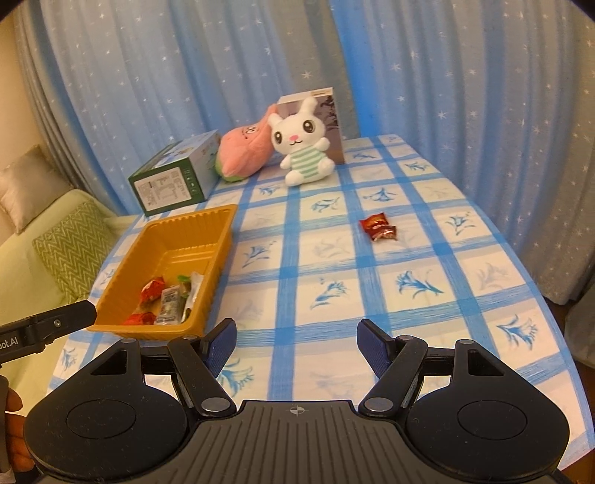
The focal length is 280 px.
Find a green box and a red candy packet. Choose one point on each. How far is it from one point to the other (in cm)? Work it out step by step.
Green box: at (175, 175), depth ≈ 62.5 cm
Red candy packet: at (378, 227), depth ≈ 43.1 cm
Offset across the image ≈ 46.0 cm
Depth offset = 62.5 - 43.1 = 19.4 cm
Distance = √(offset across the image² + depth offset²) = √(46.0² + 19.4²) = 49.9 cm
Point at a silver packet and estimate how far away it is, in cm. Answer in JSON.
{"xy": [169, 303], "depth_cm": 38.9}
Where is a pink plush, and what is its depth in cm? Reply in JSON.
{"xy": [245, 153], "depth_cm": 65.1}
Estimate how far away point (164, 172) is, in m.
0.62
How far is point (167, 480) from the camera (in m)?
0.03
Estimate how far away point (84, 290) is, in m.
1.02
